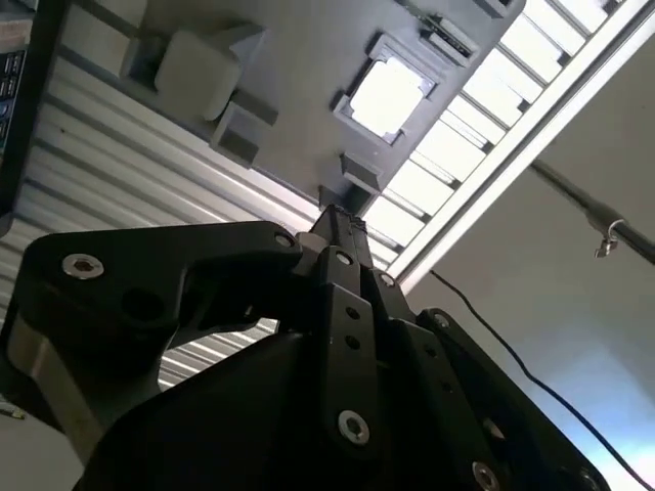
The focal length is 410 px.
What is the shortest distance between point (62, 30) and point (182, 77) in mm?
189

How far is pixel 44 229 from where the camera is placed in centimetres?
37.0

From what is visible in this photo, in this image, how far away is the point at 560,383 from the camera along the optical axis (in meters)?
1.761

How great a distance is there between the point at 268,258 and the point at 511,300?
1588 mm

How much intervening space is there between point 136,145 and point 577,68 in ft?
1.153

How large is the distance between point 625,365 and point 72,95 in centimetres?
212.8

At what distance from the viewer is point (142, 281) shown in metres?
0.074

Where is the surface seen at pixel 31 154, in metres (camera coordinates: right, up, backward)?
(-0.245, 0.074, -0.332)

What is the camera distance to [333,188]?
13.60 inches

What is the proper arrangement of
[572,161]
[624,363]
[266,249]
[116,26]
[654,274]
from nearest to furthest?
[266,249]
[116,26]
[572,161]
[654,274]
[624,363]

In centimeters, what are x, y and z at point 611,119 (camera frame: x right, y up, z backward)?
(82.0, 36.2, -115.3)

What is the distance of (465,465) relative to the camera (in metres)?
0.065

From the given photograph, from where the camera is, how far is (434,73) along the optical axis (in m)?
0.289

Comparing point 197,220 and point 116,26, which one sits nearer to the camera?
point 116,26

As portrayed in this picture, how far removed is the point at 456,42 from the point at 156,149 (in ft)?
0.797

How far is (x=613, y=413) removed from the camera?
1891mm

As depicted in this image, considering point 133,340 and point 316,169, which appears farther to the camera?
point 316,169

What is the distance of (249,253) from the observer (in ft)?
0.316

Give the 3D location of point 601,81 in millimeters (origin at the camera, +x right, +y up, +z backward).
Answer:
(211, 126, -308)

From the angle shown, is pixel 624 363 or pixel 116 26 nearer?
pixel 116 26

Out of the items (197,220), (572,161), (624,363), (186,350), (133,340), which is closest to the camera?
(133,340)

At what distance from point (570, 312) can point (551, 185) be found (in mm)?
1167

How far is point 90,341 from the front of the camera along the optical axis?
0.215 feet
